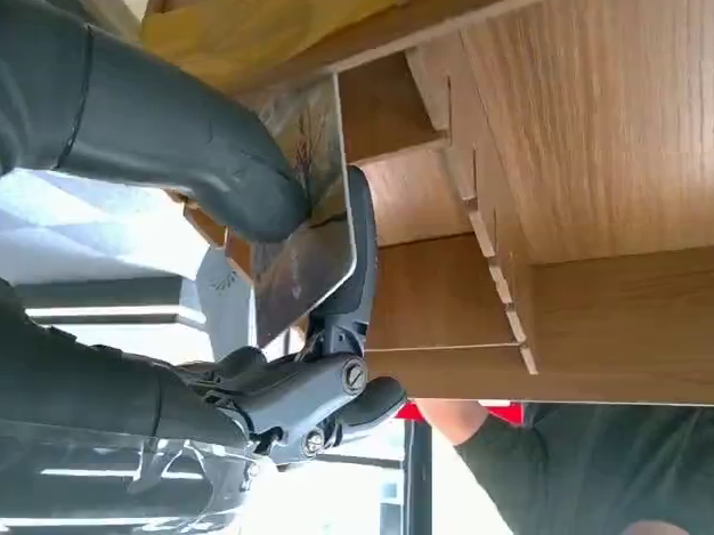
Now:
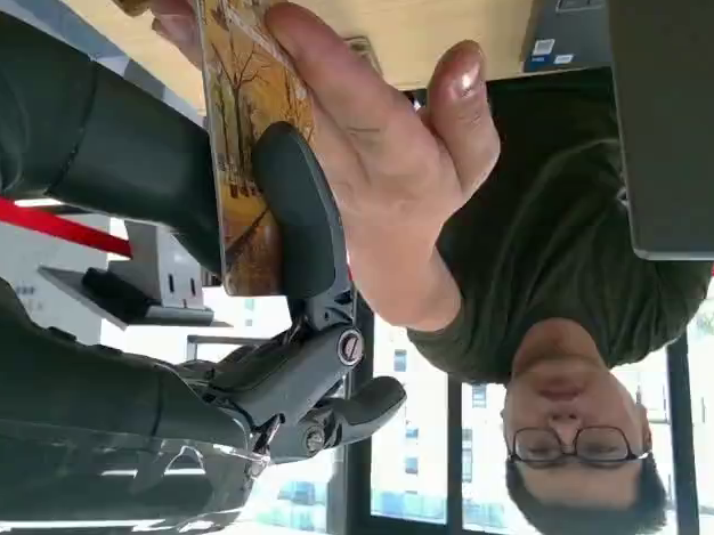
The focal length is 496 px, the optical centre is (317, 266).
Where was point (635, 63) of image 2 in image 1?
out of view
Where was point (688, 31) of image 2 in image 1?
out of view
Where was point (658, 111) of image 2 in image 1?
out of view
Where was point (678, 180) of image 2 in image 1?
out of view
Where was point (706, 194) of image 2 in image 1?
out of view
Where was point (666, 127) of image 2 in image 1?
out of view
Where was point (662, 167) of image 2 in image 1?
out of view
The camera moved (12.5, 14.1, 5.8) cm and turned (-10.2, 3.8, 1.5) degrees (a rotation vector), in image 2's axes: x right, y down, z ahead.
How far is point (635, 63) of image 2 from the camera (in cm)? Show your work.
Same point in image 1: out of view, so can't triangulate
Depth ≈ 20.9 cm
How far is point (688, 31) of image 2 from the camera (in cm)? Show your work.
Same point in image 1: out of view, so can't triangulate
Depth ≈ 20.9 cm
